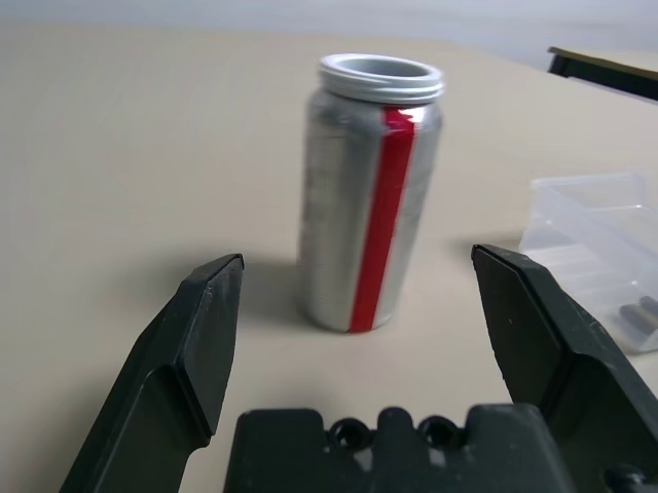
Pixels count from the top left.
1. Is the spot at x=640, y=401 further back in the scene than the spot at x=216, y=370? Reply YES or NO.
NO
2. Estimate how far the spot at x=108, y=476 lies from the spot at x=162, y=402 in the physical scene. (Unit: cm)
Roughly 1.7cm
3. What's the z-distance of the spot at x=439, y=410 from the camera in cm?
Roughly 16.5cm
